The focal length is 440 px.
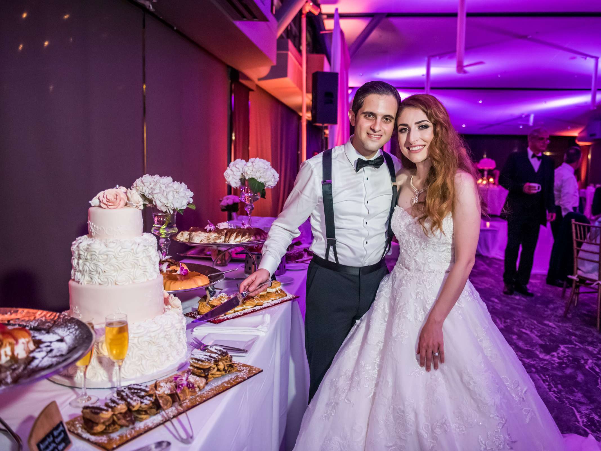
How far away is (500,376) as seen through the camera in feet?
5.48

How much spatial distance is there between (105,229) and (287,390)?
1.16 metres

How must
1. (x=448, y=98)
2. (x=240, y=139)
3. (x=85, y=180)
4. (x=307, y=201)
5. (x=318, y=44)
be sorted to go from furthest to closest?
(x=448, y=98) > (x=318, y=44) > (x=240, y=139) > (x=85, y=180) > (x=307, y=201)

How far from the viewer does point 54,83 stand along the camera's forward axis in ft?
9.79

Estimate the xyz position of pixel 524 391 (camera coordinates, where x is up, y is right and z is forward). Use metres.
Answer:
(-0.65, 0.88, 1.68)

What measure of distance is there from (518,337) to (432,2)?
5.28 meters

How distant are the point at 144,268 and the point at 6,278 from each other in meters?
1.98

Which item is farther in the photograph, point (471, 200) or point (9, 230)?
point (9, 230)

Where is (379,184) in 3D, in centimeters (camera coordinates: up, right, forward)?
(19, 37, 203)

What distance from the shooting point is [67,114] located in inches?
122

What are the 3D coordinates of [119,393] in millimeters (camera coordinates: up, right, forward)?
(-387, -417, 1019)

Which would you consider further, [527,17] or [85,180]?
[527,17]

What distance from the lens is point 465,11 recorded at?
5.33 metres

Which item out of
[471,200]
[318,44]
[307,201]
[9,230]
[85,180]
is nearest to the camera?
[471,200]

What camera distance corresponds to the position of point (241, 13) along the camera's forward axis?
352 centimetres

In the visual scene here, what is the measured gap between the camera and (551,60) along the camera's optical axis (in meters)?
9.36

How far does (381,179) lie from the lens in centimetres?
204

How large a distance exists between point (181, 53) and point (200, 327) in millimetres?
3771

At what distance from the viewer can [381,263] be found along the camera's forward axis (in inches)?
82.8

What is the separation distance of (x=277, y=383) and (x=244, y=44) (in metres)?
3.93

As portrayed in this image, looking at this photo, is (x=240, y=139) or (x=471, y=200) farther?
(x=240, y=139)

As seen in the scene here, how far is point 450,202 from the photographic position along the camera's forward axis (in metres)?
1.69

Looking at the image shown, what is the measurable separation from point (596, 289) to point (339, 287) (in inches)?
197
